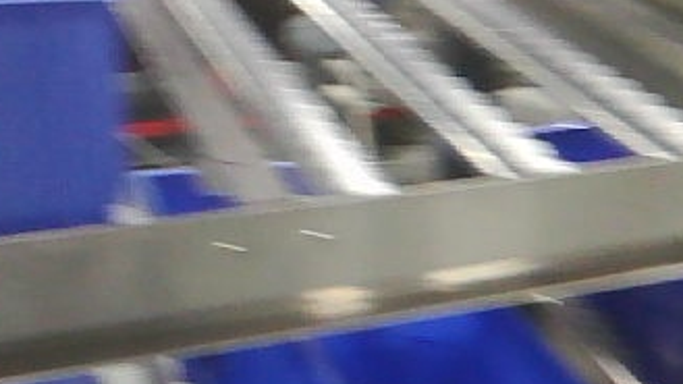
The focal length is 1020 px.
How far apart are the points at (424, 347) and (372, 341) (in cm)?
7.2
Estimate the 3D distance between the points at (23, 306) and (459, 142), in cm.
38.6
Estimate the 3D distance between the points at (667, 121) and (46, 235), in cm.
60.6
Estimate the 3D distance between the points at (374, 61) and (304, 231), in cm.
37.4
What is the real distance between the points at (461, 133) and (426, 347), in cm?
43.9
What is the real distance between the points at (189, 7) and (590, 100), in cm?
43.8
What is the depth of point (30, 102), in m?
0.578
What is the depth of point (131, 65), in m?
0.860
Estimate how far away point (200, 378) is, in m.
1.090
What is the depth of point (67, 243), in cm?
61.5
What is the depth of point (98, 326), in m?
0.685
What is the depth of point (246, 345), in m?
1.005
